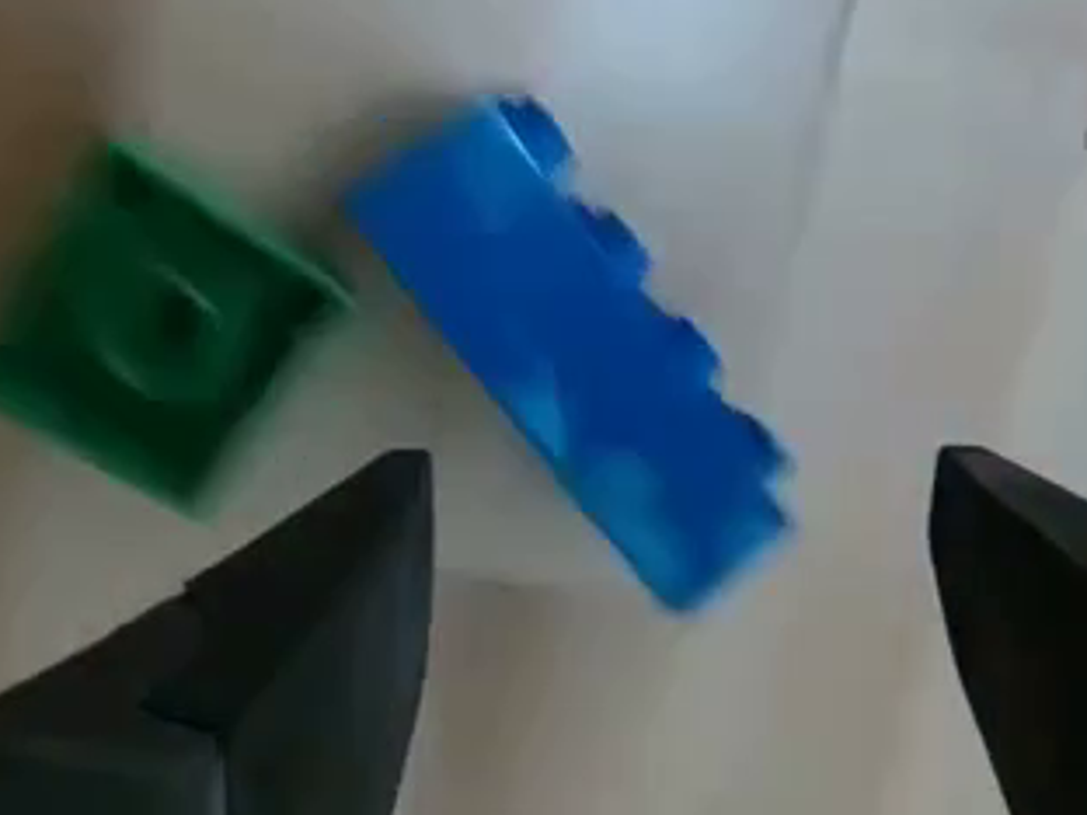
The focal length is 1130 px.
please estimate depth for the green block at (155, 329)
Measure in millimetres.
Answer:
122 mm
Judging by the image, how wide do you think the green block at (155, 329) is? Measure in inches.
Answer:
1.1 in
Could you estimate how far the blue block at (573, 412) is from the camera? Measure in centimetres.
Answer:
12.9 cm
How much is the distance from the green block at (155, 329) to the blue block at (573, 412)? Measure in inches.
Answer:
1.8 in
